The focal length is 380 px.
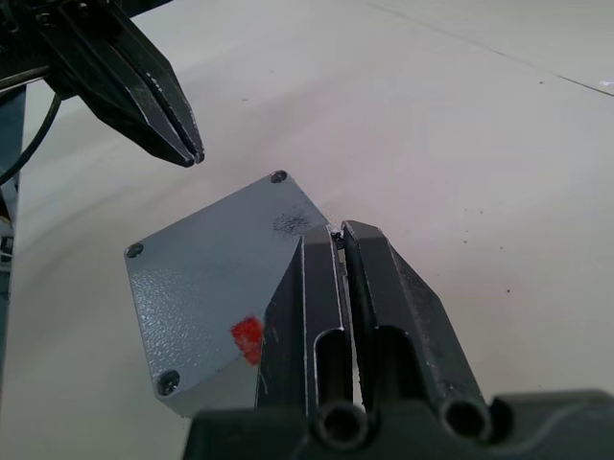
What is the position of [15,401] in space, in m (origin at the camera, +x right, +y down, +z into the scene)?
(-0.140, 0.081, 0.178)

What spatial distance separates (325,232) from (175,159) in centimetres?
6.6

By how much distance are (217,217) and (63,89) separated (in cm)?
8.0

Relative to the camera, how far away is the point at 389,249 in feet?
0.262

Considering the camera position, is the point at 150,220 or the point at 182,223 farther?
the point at 150,220

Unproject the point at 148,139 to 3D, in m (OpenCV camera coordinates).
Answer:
(-0.056, -0.031, 0.129)

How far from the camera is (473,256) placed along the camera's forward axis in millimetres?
180

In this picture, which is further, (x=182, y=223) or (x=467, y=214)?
(x=467, y=214)

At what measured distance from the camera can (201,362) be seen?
0.111 m

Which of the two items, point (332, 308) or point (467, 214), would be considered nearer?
point (332, 308)

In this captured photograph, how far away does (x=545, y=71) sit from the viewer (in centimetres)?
27.6

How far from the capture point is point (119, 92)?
128 mm

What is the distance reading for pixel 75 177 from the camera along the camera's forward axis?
29.8 centimetres

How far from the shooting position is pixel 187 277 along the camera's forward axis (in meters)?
0.133

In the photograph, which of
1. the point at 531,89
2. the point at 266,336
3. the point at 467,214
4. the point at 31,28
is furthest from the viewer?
the point at 531,89

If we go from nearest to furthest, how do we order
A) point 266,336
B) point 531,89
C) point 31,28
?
point 266,336, point 31,28, point 531,89

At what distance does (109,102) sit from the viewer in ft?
0.419

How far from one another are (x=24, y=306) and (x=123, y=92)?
0.541 ft

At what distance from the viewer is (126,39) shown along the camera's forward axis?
5.49 inches

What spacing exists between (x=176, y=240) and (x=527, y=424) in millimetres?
125

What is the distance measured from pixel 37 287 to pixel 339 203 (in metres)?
0.189

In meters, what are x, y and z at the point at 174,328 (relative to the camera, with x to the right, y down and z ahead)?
(-0.044, 0.032, 0.121)
